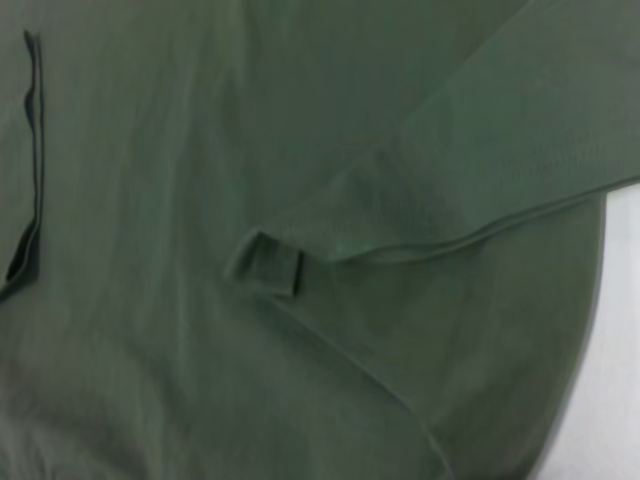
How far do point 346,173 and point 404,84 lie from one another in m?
0.05

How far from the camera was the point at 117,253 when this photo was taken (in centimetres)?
31.8

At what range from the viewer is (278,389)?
0.25 metres

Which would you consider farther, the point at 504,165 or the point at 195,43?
the point at 195,43

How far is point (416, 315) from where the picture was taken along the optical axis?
0.23 meters

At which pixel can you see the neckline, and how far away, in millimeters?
(35, 170), 368 millimeters

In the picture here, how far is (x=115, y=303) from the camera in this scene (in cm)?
30.9

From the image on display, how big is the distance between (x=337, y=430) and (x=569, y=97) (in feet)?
0.49

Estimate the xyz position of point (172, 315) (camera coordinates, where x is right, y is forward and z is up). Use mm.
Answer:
(-73, 290, -35)

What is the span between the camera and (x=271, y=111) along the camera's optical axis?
295 millimetres

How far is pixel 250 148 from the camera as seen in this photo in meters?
0.30

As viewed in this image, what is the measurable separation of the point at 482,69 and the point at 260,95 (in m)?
0.11

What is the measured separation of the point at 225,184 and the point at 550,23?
159 millimetres

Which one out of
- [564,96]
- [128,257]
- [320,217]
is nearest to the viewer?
[564,96]

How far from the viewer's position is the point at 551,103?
224 millimetres

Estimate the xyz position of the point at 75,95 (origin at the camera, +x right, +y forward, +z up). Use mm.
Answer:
(-152, 371, 88)

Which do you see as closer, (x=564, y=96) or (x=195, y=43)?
(x=564, y=96)

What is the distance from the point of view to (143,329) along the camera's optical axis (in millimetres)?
296
